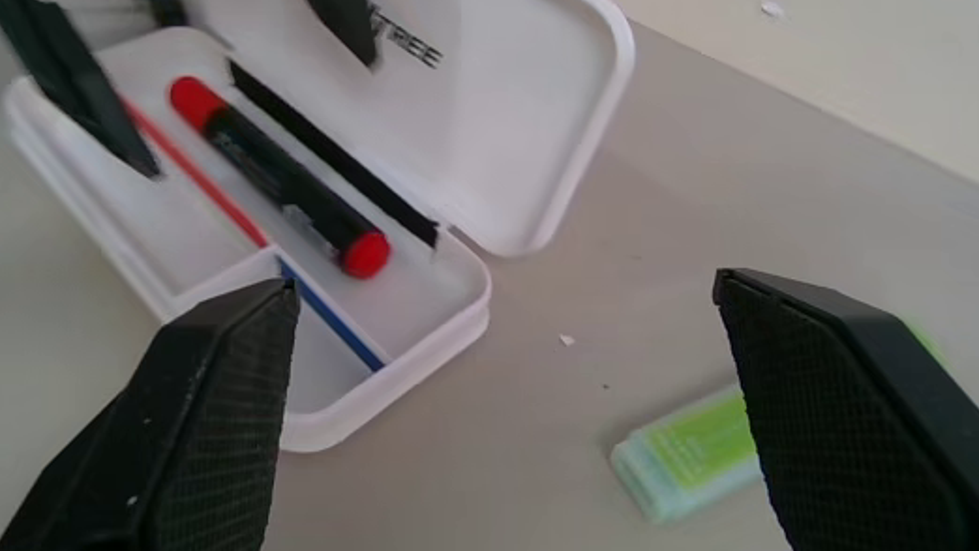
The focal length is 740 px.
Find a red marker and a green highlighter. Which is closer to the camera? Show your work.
Red marker: pixel (355, 244), depth: about 24.3 cm
Green highlighter: pixel (692, 458), depth: about 21.3 cm
Comparison: 21.3 < 24.3
Closer: green highlighter
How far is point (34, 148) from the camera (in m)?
0.271
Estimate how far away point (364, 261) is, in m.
0.246
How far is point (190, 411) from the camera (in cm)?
6.6
